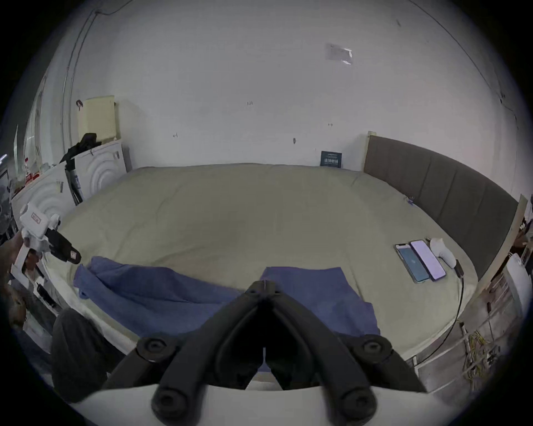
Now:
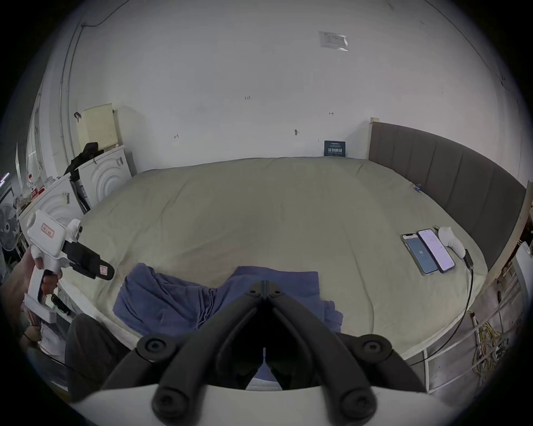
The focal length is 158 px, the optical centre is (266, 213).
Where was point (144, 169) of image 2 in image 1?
[140, 165]
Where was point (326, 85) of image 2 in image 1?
[327, 96]
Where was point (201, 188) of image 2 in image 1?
[197, 189]
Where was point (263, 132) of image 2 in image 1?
[261, 139]
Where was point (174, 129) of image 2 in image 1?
[174, 128]
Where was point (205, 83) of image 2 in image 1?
[209, 85]
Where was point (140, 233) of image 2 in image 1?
[133, 229]
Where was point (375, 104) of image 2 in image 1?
[373, 118]
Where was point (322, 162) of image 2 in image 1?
[318, 171]
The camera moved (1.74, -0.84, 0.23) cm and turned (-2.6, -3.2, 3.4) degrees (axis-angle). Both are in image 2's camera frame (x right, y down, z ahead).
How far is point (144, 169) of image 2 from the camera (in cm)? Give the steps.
In image 1: (140, 165)
Lens distortion: too large to triangulate
Depth by eye ≈ 124.3 cm
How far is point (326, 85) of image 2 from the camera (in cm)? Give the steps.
In image 1: (327, 96)
Lens distortion: too large to triangulate
Depth by eye ≈ 83.4 cm
